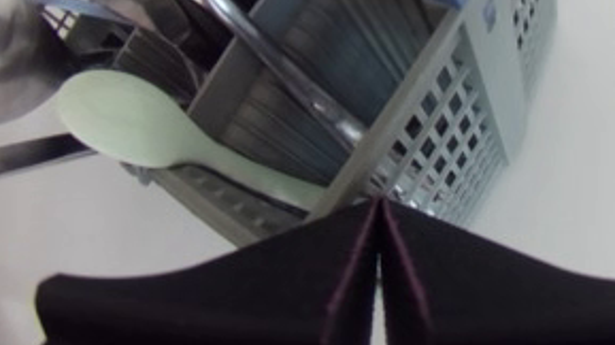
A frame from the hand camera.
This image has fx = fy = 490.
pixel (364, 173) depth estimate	9 centimetres.
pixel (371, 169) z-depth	9 centimetres.
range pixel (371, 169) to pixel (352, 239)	2 centimetres.
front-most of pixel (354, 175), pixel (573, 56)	Pixel (354, 175).
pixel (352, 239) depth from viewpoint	7 centimetres.
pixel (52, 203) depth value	34 centimetres.
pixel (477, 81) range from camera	11 centimetres.
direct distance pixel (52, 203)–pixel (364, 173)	33 centimetres.
